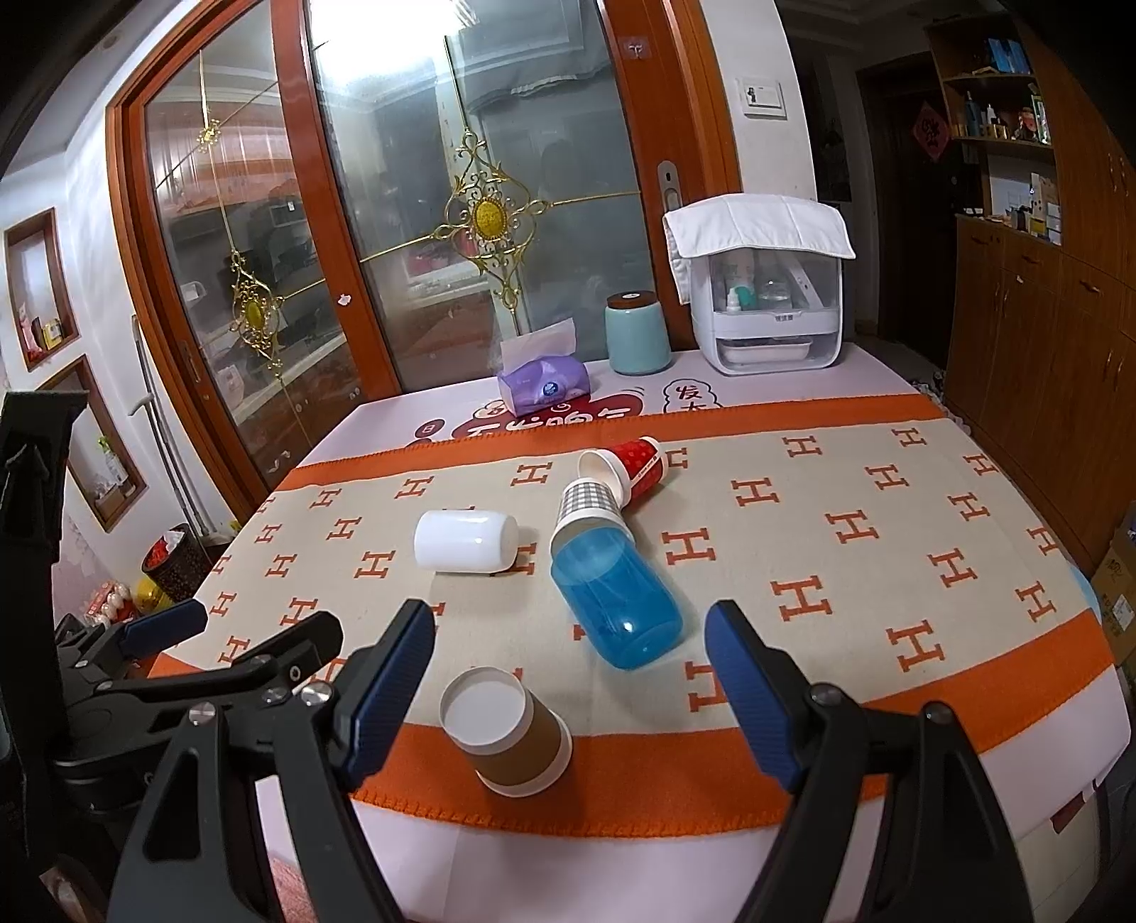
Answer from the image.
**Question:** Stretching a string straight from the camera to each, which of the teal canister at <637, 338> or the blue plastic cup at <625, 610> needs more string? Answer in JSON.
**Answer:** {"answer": "the teal canister"}

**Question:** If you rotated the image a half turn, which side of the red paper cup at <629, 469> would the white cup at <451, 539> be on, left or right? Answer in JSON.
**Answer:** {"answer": "right"}

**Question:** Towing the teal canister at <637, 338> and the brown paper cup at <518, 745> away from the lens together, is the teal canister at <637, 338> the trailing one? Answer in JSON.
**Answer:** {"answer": "no"}

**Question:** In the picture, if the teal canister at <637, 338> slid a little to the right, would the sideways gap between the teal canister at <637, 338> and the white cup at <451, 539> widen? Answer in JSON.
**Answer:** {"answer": "yes"}

